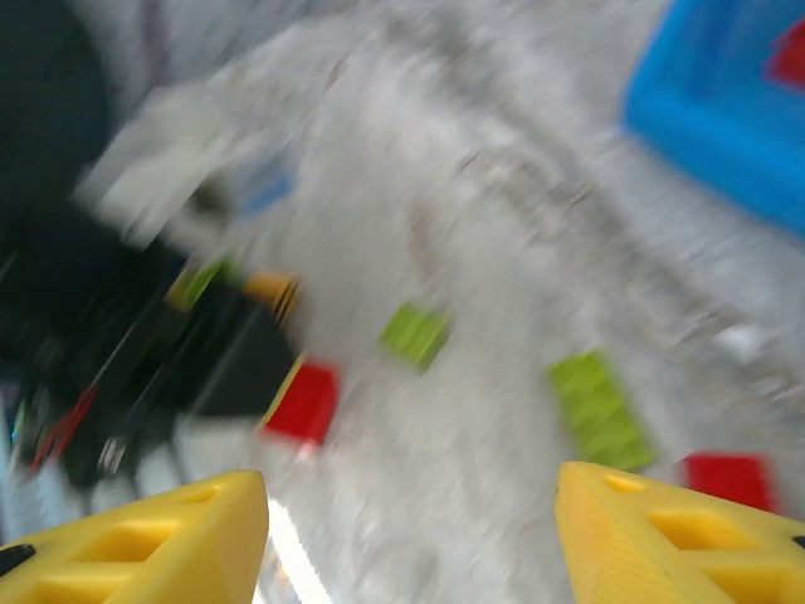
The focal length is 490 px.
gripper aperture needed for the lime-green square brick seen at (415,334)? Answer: That'd be about 0.035 m.
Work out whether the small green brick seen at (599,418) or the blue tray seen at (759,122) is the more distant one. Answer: That's the blue tray.
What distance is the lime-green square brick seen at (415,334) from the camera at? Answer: I'd estimate 0.296 m.
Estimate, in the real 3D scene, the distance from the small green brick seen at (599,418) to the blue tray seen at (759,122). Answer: Somewhere around 0.251 m.
